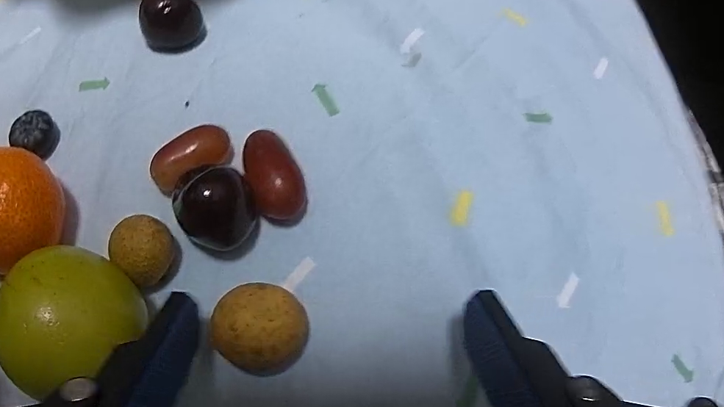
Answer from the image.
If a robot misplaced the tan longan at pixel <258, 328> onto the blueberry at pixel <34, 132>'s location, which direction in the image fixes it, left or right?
right
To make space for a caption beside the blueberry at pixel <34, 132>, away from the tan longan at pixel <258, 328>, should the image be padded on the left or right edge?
left
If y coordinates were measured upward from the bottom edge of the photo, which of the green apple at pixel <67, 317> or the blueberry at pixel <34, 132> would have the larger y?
the blueberry
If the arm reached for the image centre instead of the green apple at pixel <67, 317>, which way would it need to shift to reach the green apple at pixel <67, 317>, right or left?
left
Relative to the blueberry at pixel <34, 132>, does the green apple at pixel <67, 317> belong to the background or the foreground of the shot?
the foreground
